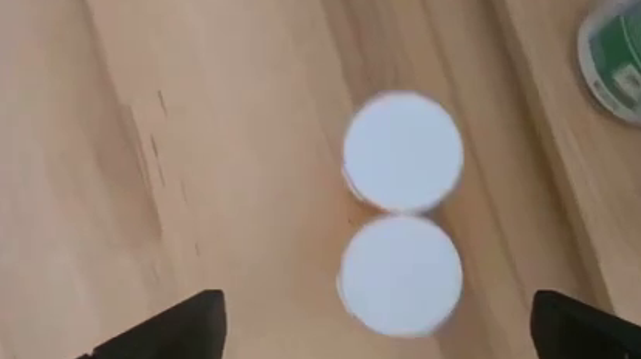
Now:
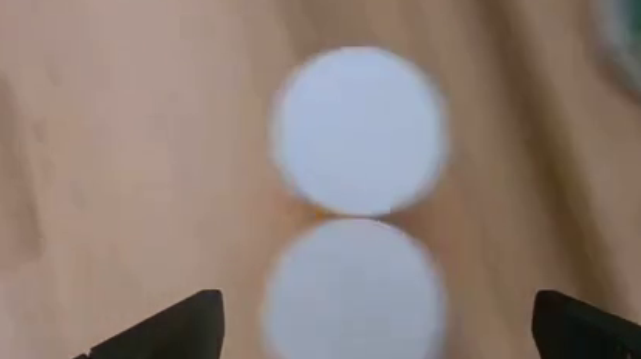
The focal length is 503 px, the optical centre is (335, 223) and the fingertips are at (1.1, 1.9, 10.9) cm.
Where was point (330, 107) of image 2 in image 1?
[381, 139]
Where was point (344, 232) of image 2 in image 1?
[395, 225]
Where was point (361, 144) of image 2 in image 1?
[404, 164]
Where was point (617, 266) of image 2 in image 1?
[593, 246]
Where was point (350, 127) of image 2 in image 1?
[396, 153]
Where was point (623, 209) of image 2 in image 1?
[597, 202]
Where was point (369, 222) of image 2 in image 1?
[412, 218]
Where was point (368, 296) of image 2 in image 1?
[412, 268]
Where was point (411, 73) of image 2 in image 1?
[437, 114]
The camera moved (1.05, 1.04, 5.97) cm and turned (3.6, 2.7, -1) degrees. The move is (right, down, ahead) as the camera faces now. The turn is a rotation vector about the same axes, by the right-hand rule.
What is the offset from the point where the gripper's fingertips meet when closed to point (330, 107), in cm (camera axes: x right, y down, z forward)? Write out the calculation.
In image 1: (381, 139)
Lens distortion: small
Without the rotation = (381, 139) rotated by (-3.6, -2.7, 1) degrees = (358, 172)
Disparity in y = 172 - 107 = 65 px
Pixels from centre = 172 - 223 = -51 px
Depth = (focal length * move down - pixels from centre * move ahead) / disparity = (503 * 1.04 - (-51) * 5.97) / 65 = (523.12 - (-304.47)) / 65 = 827.59 / 65 = 12.7 cm
Right of the camera = (x - centre x) * depth / focal length = (330 - 335) * 12.7 / 503 = -0.1 cm
Down from the camera = (y - centre y) * depth / focal length = (107 - 223) * 12.7 / 503 = -2.9 cm
From the fingertips = (right, down, depth) - fingertips = (-0.1, -2.9, 12.7) - (1.1, 1.9, 10.9) = (-1.2, -4.8, 1.8) cm
Would the fingertips close on that exact spot? no
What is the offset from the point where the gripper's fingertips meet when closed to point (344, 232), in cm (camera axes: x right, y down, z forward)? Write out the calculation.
In image 1: (395, 225)
Lens distortion: small
Without the rotation = (395, 225) rotated by (-3.6, -2.7, 1) degrees = (371, 257)
Disparity in x = 371 - 344 = 27 px
Pixels from centre = 371 - 335 = 36 px
Depth = (focal length * move right - pixels from centre * move ahead) / disparity = (503 * 1.05 - 36 * 5.97) / 27 = (528.15 - 214.92) / 27 = 313.23 / 27 = 11.6 cm
Right of the camera = (x - centre x) * depth / focal length = (344 - 335) * 11.6 / 503 = 0.2 cm
Down from the camera = (y - centre y) * depth / focal length = (232 - 223) * 11.6 / 503 = 0.2 cm
From the fingertips = (right, down, depth) - fingertips = (0.2, 0.2, 11.6) - (1.1, 1.9, 10.9) = (-0.9, -1.7, 0.7) cm
Would the fingertips close on that exact spot? maybe
